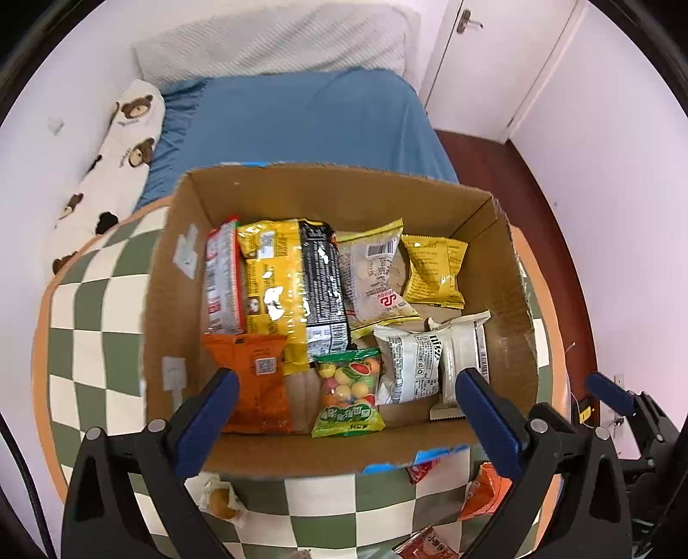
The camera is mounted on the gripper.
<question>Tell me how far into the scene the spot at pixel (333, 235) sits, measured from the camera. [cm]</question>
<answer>29.9 cm.</answer>
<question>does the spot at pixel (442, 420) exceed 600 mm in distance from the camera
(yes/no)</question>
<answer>No.</answer>
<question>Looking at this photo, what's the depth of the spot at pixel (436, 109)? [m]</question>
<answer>1.460 m.</answer>
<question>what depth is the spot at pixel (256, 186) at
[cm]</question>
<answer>24.0 cm.</answer>
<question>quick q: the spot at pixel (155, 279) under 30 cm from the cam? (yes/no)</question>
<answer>Yes.</answer>
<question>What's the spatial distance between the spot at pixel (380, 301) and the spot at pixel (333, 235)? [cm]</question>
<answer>9.8 cm.</answer>
